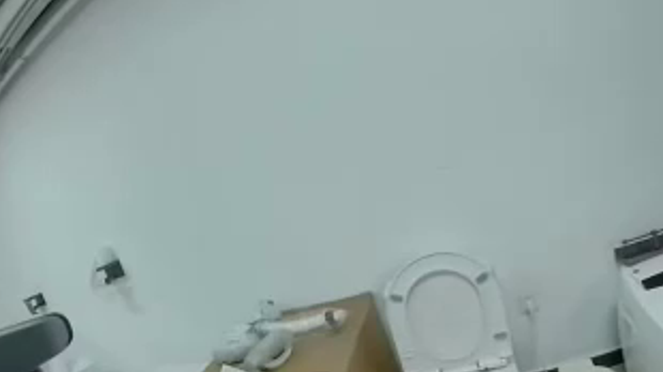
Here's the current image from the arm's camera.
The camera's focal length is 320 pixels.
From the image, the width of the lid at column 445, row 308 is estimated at 13.7 inches.
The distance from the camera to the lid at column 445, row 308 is 38.8 inches.
